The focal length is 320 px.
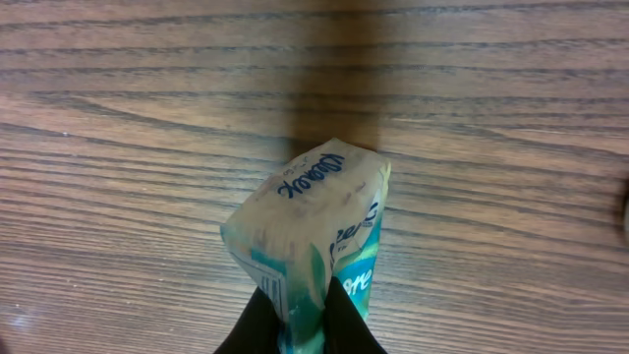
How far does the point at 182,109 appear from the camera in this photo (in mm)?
109

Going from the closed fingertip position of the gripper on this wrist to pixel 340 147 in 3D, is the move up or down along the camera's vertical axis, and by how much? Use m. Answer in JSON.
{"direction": "up", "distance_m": 0.045}

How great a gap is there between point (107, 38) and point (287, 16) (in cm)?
5.8

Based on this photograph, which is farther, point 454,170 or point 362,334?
point 454,170

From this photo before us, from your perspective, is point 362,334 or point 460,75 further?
point 460,75

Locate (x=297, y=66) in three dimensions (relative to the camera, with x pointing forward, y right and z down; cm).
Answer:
(9.9, -0.4, -3.4)

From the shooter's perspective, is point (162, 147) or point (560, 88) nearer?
point (560, 88)

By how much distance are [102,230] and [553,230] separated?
0.185 metres

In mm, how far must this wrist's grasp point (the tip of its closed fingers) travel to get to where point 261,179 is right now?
46

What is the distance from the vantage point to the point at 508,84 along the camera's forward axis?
0.317 ft

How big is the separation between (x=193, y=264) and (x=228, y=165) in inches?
2.19

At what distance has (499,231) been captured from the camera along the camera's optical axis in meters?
0.122

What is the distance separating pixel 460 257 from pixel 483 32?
85 millimetres

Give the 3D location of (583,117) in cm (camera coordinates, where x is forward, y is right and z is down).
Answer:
(10.0, 8.6, -1.8)

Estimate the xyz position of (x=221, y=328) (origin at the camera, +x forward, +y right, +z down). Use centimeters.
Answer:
(16.5, -4.7, 8.0)

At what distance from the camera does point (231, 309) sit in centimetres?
15.6

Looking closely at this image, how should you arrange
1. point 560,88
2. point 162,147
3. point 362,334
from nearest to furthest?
point 362,334 < point 560,88 < point 162,147

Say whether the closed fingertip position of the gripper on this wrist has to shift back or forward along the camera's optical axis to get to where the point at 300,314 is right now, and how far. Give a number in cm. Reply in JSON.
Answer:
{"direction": "back", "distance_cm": 2.3}

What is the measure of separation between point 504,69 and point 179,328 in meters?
0.186

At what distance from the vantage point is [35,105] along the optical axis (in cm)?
11.3

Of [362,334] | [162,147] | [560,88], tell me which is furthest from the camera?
[162,147]

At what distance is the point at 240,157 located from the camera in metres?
0.116

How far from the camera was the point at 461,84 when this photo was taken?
9.8cm

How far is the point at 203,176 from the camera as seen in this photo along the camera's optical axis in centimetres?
12.1

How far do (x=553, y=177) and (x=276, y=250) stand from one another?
0.101m

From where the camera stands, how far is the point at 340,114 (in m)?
0.105

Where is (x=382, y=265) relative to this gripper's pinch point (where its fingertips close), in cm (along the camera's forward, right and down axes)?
(4.0, 3.0, 0.4)
